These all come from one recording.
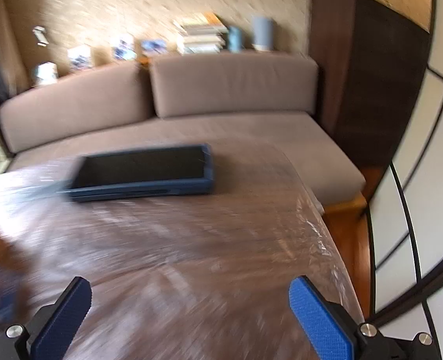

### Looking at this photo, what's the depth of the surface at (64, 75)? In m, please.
1.223

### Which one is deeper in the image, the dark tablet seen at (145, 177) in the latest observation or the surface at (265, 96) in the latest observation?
surface at (265, 96) in the latest observation

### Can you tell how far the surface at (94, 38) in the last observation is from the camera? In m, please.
1.155

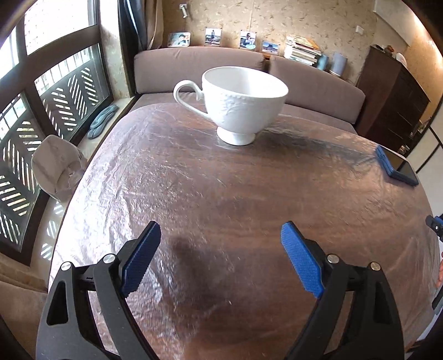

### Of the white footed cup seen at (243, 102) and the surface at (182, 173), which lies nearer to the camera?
white footed cup seen at (243, 102)

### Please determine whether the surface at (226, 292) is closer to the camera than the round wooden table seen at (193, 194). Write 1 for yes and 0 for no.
1

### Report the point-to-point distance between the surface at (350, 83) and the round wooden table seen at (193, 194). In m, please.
1.913

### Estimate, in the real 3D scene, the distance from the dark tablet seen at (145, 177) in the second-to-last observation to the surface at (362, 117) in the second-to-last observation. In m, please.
1.520

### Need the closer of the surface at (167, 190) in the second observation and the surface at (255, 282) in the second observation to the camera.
surface at (255, 282) in the second observation

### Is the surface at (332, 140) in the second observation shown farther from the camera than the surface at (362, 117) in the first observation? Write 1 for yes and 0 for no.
0

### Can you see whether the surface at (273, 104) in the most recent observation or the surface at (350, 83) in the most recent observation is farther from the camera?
surface at (350, 83) in the most recent observation

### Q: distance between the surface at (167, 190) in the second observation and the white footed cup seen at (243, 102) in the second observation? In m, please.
0.101

